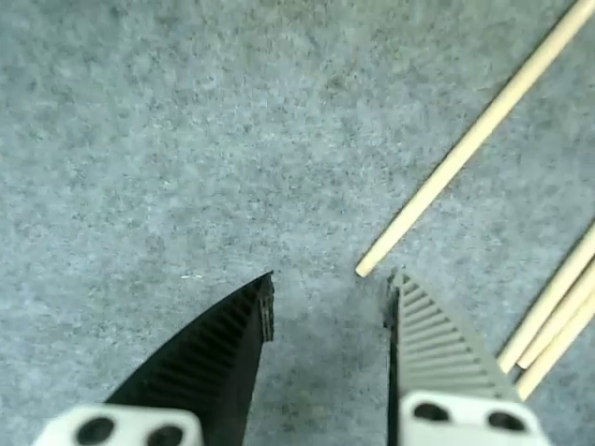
Question: What depth does the camera see the point at [477, 417] at?
A: 7.3 centimetres
B: 10.7 centimetres
Answer: A: 7.3 centimetres

Question: What depth does the camera see the loose chopstick near [471, 143] at?
A: 8.2 centimetres
B: 29.8 centimetres
C: 12.6 centimetres
D: 19.4 centimetres
Answer: C: 12.6 centimetres

Question: What depth does the camera see the point at [499, 380] at?
A: 28.8 centimetres
B: 15.4 centimetres
C: 8.3 centimetres
D: 4.4 centimetres
Answer: C: 8.3 centimetres

Question: What depth does the camera see the point at [411, 200] at?
A: 6.2 centimetres
B: 13.4 centimetres
C: 29.0 centimetres
Answer: B: 13.4 centimetres

Question: What depth does the camera see the point at [452, 23] at?
A: 12.0 centimetres
B: 6.3 centimetres
Answer: A: 12.0 centimetres

Question: What depth does the camera see the point at [136, 52] at?
A: 12.1 centimetres
B: 18.4 centimetres
Answer: A: 12.1 centimetres

